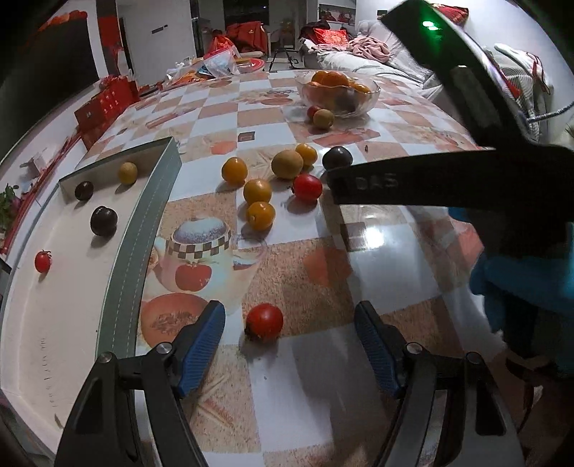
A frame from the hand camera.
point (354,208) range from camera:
0.167 m
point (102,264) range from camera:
0.132 m
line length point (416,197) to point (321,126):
0.207 m
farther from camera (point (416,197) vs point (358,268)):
Point (358,268)
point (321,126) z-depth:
0.237 m
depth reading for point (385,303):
0.123 m
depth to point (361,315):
0.105 m
